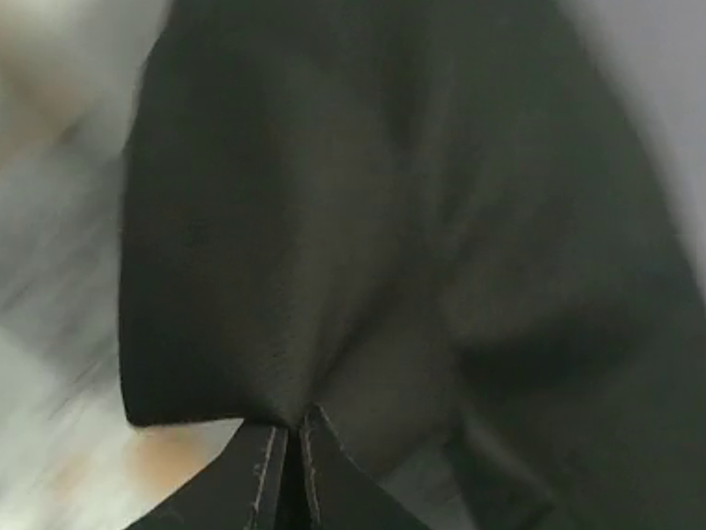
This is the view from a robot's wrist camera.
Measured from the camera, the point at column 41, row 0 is 27.6 cm away.
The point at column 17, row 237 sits 29.6 cm from the camera.
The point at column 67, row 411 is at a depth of 29.8 cm.
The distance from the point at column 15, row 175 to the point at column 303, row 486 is 25.5 cm.
